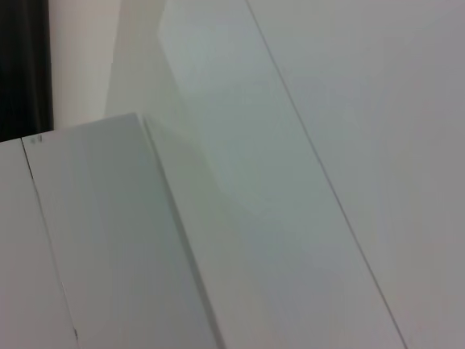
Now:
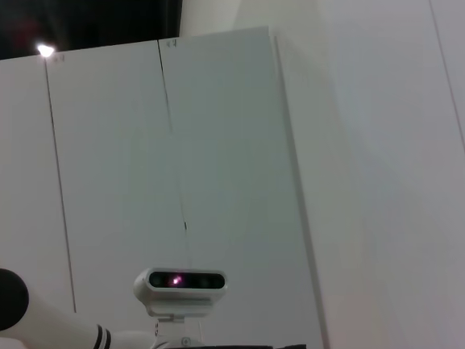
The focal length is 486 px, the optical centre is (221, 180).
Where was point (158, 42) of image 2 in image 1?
[21, 140]
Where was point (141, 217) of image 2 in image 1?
[22, 336]
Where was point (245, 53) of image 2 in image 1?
[117, 140]
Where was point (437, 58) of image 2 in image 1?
[290, 110]
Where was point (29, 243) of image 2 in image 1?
out of view
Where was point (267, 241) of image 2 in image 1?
[171, 332]
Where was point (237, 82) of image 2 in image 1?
[113, 170]
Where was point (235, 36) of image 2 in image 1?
[105, 125]
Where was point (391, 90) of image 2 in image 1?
[258, 149]
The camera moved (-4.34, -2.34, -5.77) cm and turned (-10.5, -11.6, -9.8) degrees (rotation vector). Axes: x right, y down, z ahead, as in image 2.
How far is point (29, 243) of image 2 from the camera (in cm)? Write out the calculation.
Same point in image 1: out of view, so can't triangulate
Depth ≈ 139.6 cm
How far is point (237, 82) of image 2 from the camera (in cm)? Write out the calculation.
Same point in image 1: (113, 170)
Lens distortion: small
With the camera's turn undone = (113, 170) rotated by (10.5, 11.6, 9.8) degrees = (223, 71)
Parallax in x = 223 - 237 = -14 px
Pixels from centre = 223 - 221 = 2 px
Depth = (focal length × move right - pixels from centre × move ahead) / parallax = (486 × (-4.34) - 2 × (-5.77)) / (-14) = (-2109.24 - (-11.54)) / (-14) = -2097.7 / (-14) = 149.8 cm
